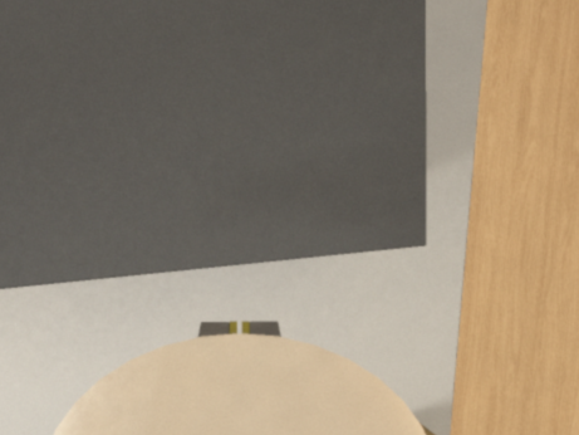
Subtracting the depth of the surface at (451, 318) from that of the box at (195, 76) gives -15.0 centimeters.
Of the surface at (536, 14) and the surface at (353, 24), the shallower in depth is the surface at (353, 24).
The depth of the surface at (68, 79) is 16.3 centimeters.
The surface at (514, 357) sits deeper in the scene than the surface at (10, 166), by 118.2 centimeters.
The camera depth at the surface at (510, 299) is 131.6 centimeters.
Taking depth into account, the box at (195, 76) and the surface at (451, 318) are 21.2 centimeters apart.
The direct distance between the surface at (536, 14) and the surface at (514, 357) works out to 73.5 centimeters.
